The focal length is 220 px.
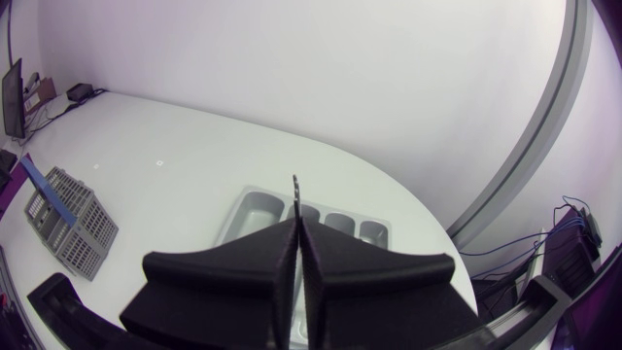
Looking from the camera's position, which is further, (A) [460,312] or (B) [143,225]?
(B) [143,225]

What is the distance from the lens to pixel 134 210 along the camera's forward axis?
37.4 centimetres

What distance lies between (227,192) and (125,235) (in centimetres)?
25.2

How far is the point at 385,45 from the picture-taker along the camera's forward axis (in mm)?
439

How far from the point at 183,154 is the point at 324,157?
0.38 m

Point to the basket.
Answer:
(68, 219)

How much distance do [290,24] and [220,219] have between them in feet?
1.56

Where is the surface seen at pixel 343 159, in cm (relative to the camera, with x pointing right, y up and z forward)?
(11.3, 1.1, 59.7)

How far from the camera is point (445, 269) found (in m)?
0.04

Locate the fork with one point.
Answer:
(296, 194)

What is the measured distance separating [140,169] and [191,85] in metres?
0.34

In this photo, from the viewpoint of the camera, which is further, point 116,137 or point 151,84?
point 151,84

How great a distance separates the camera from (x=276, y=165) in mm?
544

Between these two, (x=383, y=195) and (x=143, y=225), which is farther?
(x=383, y=195)

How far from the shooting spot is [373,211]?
0.48 metres

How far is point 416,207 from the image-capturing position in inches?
19.74

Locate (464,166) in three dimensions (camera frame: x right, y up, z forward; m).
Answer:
(0.511, -0.009, 0.563)

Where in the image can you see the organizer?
(254, 209)

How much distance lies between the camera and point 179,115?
658 mm

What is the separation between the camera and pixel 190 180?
1.526 feet
